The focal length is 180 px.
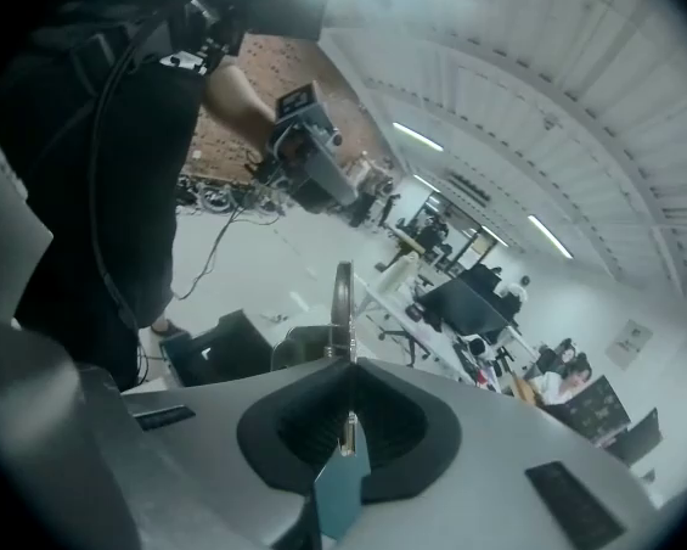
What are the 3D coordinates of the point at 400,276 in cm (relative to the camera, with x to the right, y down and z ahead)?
(26.7, 1.0, 82.9)

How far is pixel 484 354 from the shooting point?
0.900m

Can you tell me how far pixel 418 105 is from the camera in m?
2.815

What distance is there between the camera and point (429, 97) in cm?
254.3

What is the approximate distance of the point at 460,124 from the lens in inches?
102.03

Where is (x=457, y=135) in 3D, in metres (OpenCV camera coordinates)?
(2.740, -3.338, 3.207)

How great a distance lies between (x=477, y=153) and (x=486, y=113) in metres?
1.695

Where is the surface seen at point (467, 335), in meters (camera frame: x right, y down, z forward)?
(0.839, 0.426, 1.072)

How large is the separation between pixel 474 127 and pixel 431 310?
405.0 centimetres

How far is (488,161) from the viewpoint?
10.732 feet

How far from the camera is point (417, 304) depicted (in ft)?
3.362

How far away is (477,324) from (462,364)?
276mm

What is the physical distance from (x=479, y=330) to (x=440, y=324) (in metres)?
0.277

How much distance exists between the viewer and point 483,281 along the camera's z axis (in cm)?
186.0

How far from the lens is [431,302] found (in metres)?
1.038

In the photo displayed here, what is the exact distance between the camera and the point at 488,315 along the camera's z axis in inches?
32.60
